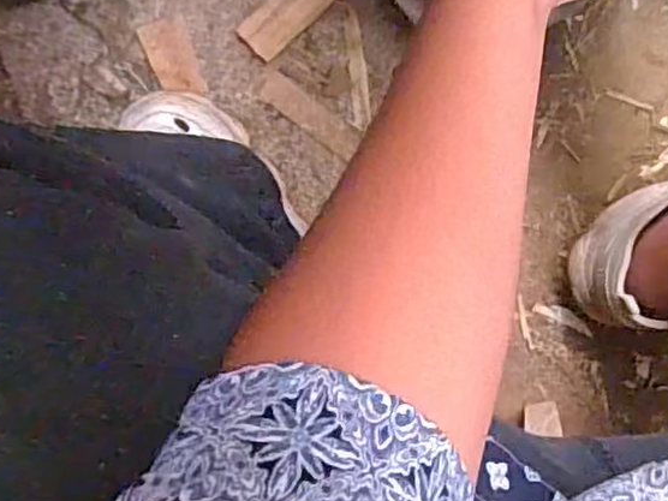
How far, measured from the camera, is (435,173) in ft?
0.890

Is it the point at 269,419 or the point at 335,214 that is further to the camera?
the point at 335,214

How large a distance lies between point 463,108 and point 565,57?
31.8 cm

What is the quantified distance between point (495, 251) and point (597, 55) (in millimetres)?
349

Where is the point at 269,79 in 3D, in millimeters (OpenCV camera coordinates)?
(-47, -133, 595)

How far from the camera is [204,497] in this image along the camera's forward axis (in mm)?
203

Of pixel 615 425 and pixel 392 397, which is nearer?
pixel 392 397

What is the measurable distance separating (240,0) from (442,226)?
1.267ft

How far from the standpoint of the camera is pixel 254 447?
0.215m

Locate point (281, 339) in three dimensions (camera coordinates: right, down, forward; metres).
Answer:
(-0.015, 0.028, 0.250)

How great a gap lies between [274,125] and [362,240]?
1.191 ft

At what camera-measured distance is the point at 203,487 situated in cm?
20.5

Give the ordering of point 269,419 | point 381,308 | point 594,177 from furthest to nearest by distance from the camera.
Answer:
point 594,177, point 381,308, point 269,419

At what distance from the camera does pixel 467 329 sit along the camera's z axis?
10.18 inches

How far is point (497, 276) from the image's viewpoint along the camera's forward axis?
27.6cm

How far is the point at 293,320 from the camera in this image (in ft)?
0.831

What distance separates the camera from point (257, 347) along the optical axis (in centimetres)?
25.1

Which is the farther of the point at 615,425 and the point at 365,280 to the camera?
the point at 615,425

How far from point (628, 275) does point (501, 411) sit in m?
0.187

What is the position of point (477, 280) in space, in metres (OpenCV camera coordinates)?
(0.052, 0.011, 0.266)

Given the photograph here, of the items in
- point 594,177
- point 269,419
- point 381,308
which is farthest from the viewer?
point 594,177

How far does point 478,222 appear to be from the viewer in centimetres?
27.2

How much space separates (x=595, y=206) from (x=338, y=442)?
0.425m
